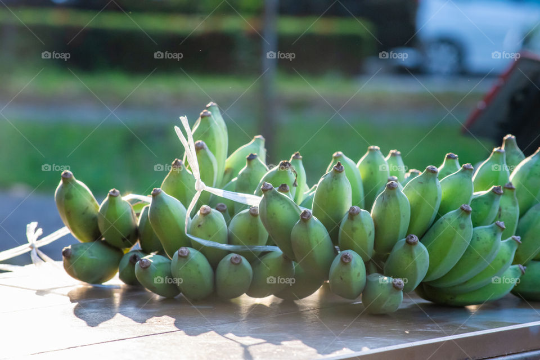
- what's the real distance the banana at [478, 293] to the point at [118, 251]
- Approximately 425 mm
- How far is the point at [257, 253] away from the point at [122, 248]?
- Approximately 183 mm
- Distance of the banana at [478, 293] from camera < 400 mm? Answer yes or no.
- No
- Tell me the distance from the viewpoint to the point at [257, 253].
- Approximately 975 mm
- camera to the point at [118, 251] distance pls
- Approximately 1052 mm
